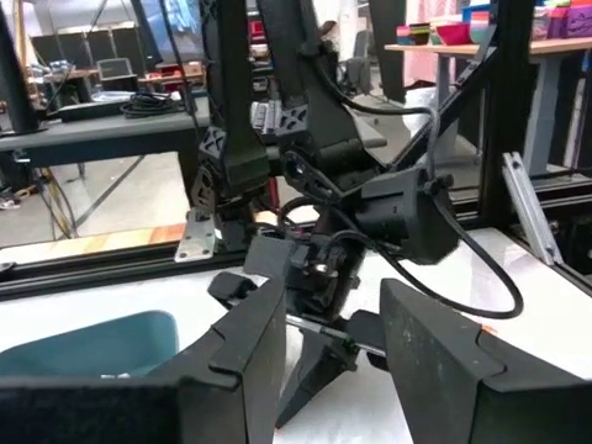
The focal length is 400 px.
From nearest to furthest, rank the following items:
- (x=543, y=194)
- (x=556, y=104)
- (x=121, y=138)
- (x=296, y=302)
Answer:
(x=296, y=302), (x=543, y=194), (x=121, y=138), (x=556, y=104)

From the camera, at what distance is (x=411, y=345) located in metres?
0.083

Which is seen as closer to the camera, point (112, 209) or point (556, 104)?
point (556, 104)

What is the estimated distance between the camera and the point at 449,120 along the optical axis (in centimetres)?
48.2

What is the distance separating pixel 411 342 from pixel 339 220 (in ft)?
0.714

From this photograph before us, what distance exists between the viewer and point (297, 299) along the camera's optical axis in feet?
0.933

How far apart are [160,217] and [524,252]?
2.694 m

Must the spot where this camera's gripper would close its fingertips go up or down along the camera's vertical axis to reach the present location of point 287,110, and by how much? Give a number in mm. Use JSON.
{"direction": "up", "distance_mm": 115}

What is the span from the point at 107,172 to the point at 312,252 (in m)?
4.120

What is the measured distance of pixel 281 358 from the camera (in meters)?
0.090

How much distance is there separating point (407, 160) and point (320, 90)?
206 mm

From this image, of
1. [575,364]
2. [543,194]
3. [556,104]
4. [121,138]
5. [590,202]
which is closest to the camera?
[575,364]

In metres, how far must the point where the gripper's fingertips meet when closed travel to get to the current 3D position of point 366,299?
0.332

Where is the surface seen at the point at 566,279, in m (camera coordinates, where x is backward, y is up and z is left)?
(-0.427, -0.062, -0.293)

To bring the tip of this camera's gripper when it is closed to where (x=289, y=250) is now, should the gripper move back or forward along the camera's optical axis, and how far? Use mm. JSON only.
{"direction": "forward", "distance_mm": 171}

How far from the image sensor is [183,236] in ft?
1.865

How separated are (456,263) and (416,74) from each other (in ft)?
12.438

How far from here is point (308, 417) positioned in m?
0.300

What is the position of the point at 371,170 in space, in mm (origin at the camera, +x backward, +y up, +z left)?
(-339, 43, -64)

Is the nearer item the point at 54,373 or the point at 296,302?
the point at 296,302

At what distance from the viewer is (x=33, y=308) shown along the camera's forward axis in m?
0.477

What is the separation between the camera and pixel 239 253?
1.719ft

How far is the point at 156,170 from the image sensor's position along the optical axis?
3.947 metres

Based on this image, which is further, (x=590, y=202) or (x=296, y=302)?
(x=590, y=202)

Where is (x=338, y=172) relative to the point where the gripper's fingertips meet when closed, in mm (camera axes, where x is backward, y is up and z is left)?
(-220, 61, -24)

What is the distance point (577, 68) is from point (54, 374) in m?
2.586

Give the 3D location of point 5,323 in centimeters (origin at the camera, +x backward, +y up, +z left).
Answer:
(-45.3, -11.6, 33.3)
